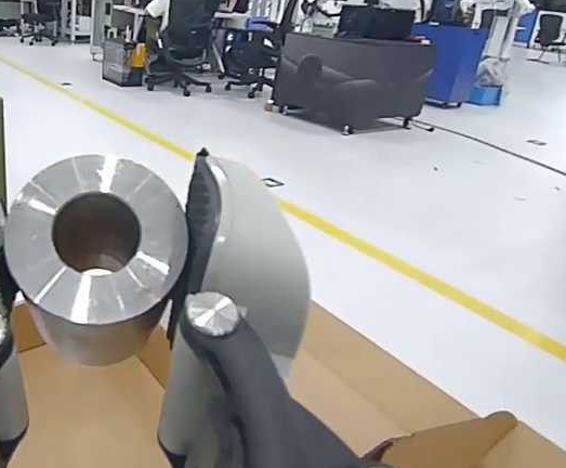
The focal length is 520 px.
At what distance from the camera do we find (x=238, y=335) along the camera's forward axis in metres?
0.089

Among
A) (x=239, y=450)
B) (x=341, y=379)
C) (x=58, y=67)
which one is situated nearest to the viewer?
(x=239, y=450)

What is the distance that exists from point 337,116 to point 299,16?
1381mm

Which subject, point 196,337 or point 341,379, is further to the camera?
point 341,379

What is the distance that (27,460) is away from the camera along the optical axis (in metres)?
0.424

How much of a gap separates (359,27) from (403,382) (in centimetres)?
319.7

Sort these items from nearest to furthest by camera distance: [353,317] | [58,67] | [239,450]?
[239,450] → [353,317] → [58,67]

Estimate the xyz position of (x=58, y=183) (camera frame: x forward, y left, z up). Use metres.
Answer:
(0.105, 0.048, 0.011)

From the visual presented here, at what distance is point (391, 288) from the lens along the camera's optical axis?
6.226 ft

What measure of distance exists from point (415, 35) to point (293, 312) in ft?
13.710

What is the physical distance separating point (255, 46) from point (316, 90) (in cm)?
114.1

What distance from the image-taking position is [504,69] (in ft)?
15.091

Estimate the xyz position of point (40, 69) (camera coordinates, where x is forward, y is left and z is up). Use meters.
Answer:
(4.176, 2.128, 1.473)

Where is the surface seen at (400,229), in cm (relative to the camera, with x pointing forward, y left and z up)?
(233.4, -45.6, 2.3)

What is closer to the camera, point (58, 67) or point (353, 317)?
point (353, 317)

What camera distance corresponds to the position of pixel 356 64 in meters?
3.352

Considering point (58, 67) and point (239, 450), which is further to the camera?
point (58, 67)

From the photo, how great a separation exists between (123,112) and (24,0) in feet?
9.586

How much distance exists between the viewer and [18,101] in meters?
3.261

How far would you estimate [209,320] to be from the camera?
0.090 m

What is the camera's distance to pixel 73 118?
3075 millimetres

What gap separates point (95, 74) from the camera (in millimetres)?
4255

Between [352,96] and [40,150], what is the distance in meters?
1.914
